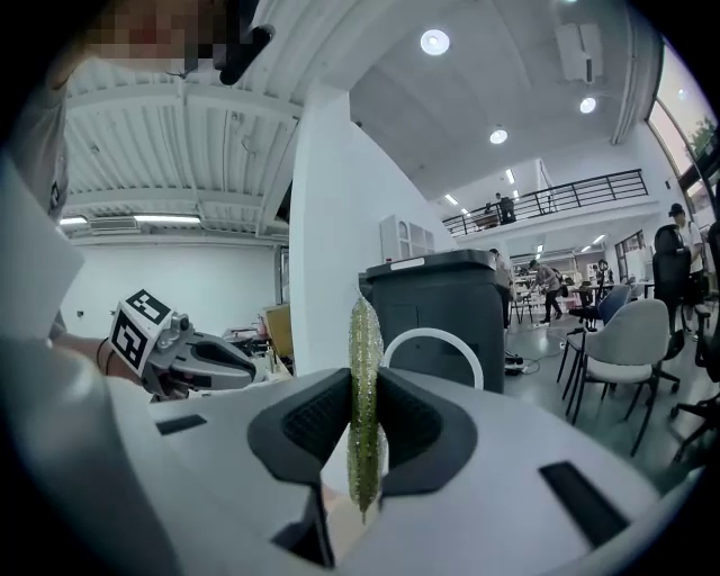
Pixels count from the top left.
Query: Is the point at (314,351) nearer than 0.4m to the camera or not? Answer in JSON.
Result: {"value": false}
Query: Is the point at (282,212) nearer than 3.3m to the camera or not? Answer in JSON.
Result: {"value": true}
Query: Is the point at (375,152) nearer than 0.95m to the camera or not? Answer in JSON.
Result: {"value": false}
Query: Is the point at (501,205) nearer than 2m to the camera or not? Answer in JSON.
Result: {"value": false}
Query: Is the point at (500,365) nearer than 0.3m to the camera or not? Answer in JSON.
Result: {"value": false}
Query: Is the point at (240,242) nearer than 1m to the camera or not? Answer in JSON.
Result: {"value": false}
